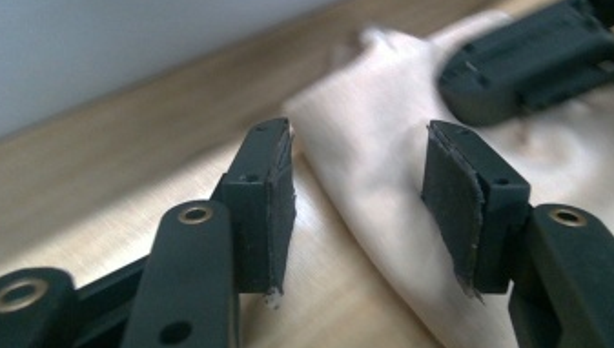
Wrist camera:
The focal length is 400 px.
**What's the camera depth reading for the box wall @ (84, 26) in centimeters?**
roughly 8.8 centimeters

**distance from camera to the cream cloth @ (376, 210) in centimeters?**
roughly 9.5 centimeters

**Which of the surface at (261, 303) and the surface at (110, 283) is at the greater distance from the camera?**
the surface at (261, 303)

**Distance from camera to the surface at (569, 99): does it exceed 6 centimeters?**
yes

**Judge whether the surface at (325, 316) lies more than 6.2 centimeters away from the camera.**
yes

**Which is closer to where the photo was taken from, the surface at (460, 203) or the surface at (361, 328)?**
the surface at (460, 203)

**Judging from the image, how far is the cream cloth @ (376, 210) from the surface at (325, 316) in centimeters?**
roughly 3.0 centimeters

